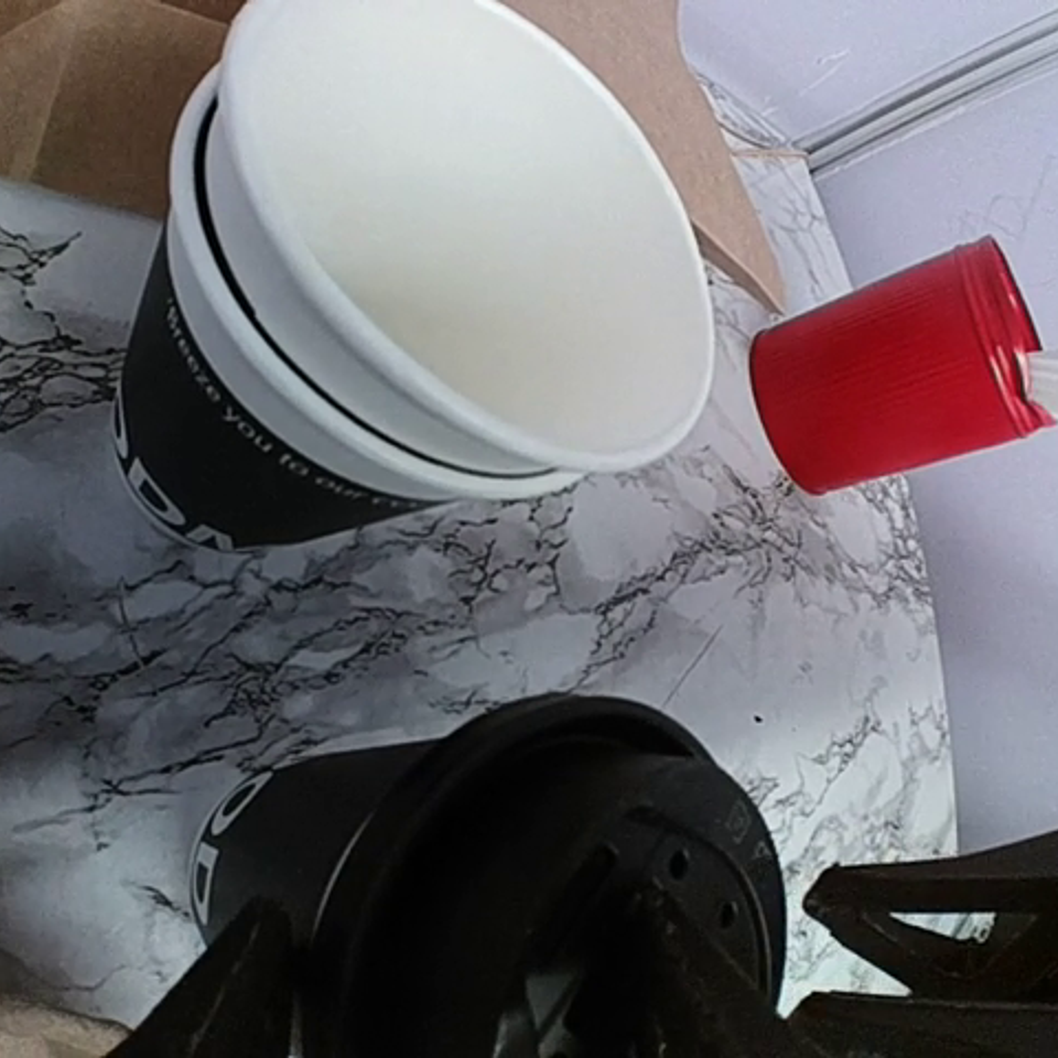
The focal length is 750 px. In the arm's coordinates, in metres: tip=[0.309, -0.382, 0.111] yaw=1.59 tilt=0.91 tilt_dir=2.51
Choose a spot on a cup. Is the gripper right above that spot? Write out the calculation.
Cup: at (455, 876)
Spot straight below the gripper: (459, 930)
Error right in the picture: about -0.007 m
Error up in the picture: about 0.010 m
Picture right, in the arm's axes = (cos(yaw), sin(yaw)) = (cos(1.59), sin(1.59)) = (-0.019, 1.000)
Picture up, in the arm's axes = (-sin(yaw), cos(yaw)) = (-1.000, -0.019)
Move = error right * picture right + error up * picture up = -0.007 * (-0.019, 1.000) + 0.010 * (-1.000, -0.019) = (-0.010, -0.007) m
New position = tip + move = (0.309, -0.382) + (-0.010, -0.007) = (0.299, -0.389) m
Distance to move = sqrt((-0.010)^2 + (-0.007)^2) = 0.012 m
Lined up (within 0.02 m)? 0.012 < 0.02, so yes
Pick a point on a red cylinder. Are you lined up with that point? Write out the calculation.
Red cylinder: at (902, 375)
Spot straight below the gripper: (459, 930)
Error right in the picture: about 0.295 m
Error up in the picture: about 0.183 m
Picture right, in the arm's axes = (cos(yaw), sin(yaw)) = (cos(1.59), sin(1.59)) = (-0.019, 1.000)
Picture up, in the arm's axes = (-sin(yaw), cos(yaw)) = (-1.000, -0.019)
Move = error right * picture right + error up * picture up = 0.295 * (-0.019, 1.000) + 0.183 * (-1.000, -0.019) = (-0.189, 0.292) m
New position = tip + move = (0.309, -0.382) + (-0.189, 0.292) = (0.120, -0.090) m
Distance to move = sqrt((-0.189)^2 + 0.292^2) = 0.348 m
Lined up (within 0.02 m)? 0.348 >= 0.02, so no
